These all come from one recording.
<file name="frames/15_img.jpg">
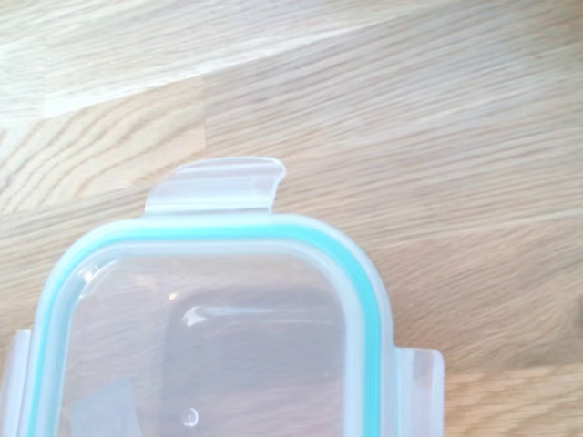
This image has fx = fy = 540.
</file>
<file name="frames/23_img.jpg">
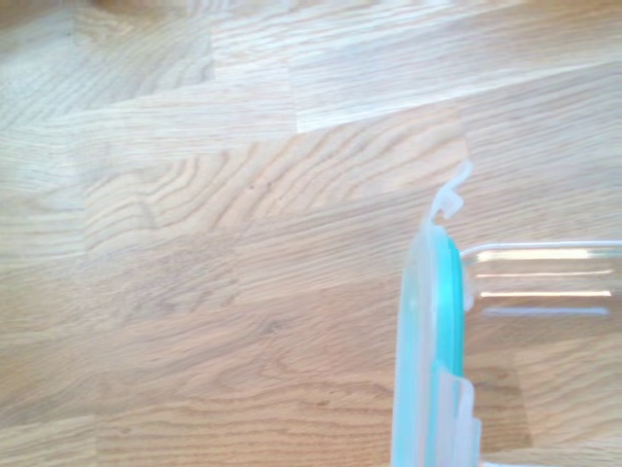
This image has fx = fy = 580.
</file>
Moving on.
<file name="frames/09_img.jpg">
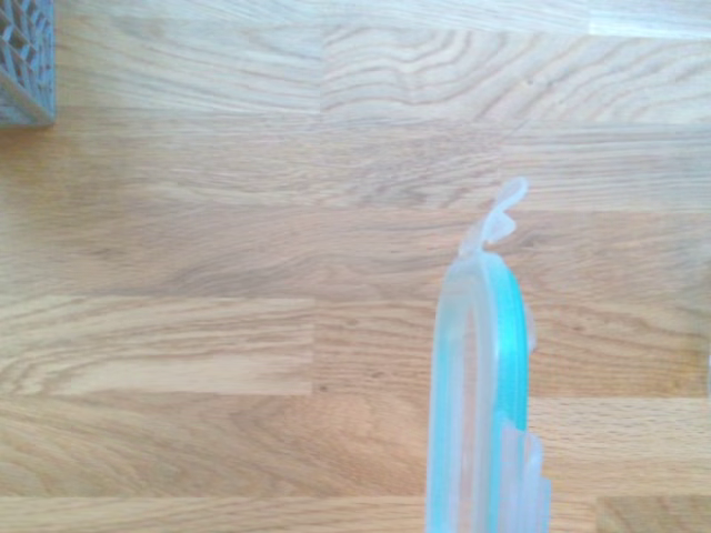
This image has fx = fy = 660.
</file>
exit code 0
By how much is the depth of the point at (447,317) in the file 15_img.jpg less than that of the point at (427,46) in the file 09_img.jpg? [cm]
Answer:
15.9 cm
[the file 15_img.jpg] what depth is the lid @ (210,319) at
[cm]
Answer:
23.6 cm
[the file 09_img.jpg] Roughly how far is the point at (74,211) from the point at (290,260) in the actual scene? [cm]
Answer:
11.2 cm
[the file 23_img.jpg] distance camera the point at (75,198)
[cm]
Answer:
39.1 cm
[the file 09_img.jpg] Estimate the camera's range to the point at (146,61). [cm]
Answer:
35.4 cm
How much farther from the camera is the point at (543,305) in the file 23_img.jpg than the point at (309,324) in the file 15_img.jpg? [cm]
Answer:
9.6 cm
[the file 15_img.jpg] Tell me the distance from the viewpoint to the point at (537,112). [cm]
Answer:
21.4 cm
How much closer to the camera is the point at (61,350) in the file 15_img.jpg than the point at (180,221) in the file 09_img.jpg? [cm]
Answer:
9.2 cm
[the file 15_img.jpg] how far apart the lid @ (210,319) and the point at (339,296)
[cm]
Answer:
5.7 cm
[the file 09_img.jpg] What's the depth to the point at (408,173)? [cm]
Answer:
35.9 cm
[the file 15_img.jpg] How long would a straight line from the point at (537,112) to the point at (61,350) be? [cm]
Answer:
23.0 cm
